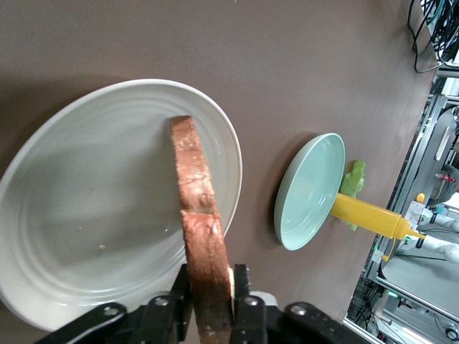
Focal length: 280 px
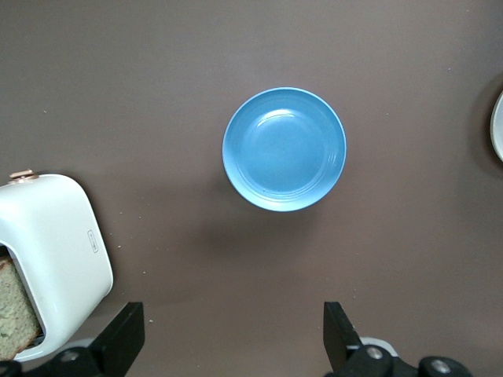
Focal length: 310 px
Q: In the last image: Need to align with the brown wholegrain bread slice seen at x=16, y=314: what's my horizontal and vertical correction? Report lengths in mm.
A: left by 277 / down by 103
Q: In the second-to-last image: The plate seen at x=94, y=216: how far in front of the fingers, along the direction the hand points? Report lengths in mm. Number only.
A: 38
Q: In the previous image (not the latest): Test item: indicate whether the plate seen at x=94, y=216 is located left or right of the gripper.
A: left
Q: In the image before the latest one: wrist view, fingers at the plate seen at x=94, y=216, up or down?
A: up
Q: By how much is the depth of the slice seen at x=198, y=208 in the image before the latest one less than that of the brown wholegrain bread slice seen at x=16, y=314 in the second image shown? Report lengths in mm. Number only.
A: 216
